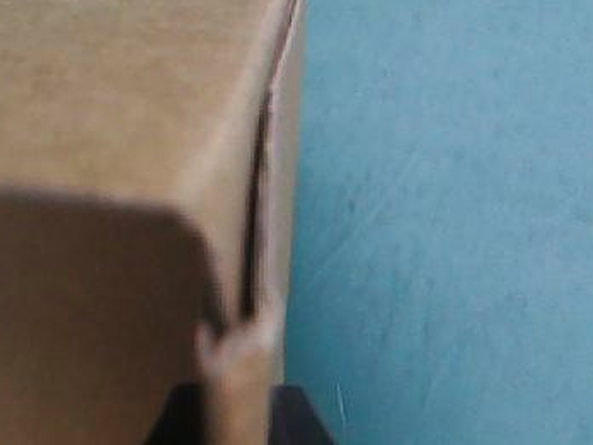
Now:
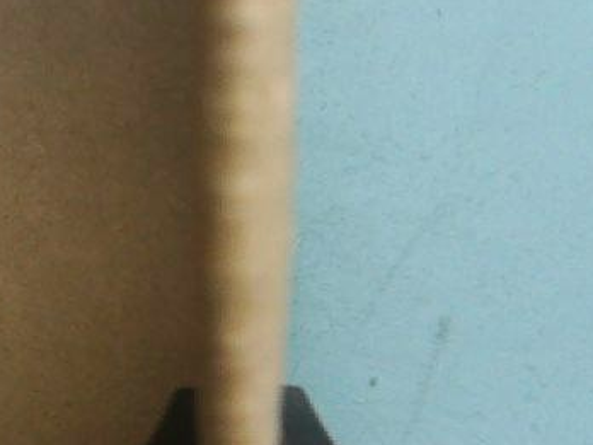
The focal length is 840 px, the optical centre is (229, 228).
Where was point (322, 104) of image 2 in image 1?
[498, 107]
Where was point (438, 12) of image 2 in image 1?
out of view
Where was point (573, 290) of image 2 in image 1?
out of view
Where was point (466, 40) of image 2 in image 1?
out of view
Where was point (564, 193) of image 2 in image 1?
out of view
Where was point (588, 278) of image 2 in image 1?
out of view
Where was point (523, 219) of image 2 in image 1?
out of view
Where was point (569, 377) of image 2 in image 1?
out of view
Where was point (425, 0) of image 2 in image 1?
out of view
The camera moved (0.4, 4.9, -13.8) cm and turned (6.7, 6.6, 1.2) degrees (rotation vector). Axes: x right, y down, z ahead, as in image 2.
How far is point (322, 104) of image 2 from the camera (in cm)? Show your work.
Match in image 1: (498, 107)
Lens distortion: small
With the camera's turn undone = (498, 107) rotated by (-6.7, -6.6, -1.2) degrees = (391, 204)
Disparity in y = 204 − 104 = 100 px
Pixels from centre = 204 − 228 = -24 px
Depth = (focal length × move down − pixels from centre × move ahead) ÷ disparity = (840 × 4.9 − (-24) × (-13.8)) ÷ 100 = (4116 − 331.2) ÷ 100 = 3784.8 ÷ 100 = 37.8 cm
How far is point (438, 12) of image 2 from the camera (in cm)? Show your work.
Match in image 1: out of view, so can't triangulate
Depth ≈ 39.0 cm
